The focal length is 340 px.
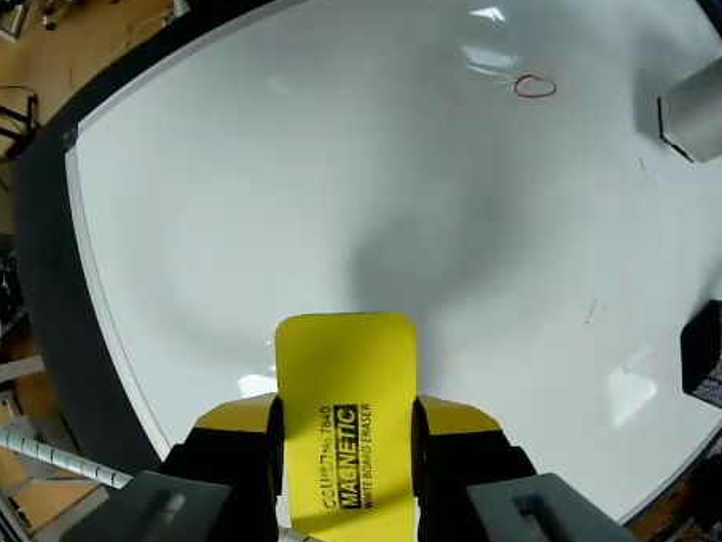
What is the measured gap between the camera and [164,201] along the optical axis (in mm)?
205

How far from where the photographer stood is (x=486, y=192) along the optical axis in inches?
7.78

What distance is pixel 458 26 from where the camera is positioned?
0.196 metres

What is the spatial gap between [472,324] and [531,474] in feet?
0.480

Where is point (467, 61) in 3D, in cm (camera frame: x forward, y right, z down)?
(19.7, 7.8, -14.7)

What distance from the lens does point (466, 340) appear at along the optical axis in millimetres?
199

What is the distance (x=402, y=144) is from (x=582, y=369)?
0.659 ft

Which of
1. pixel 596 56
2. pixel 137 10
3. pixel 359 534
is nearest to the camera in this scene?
pixel 359 534

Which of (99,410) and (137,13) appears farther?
(137,13)

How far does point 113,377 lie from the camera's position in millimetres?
209

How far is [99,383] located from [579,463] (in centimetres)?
40.1

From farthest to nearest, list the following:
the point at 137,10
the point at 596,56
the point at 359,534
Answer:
the point at 137,10 → the point at 596,56 → the point at 359,534

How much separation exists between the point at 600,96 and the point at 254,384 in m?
0.339

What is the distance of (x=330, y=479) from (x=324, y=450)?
11 millimetres

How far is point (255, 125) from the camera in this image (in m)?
0.203

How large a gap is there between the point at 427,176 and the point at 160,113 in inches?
8.11

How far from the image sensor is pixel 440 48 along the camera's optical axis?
0.197 m

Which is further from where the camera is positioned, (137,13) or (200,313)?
(137,13)

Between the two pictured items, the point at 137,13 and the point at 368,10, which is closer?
the point at 368,10

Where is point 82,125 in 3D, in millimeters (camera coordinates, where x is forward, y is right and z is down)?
(209, -258, -132)

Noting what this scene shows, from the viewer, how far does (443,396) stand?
199mm

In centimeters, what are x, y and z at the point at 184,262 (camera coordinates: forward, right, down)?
(20.5, -11.9, -0.5)

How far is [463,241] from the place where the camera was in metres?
0.199
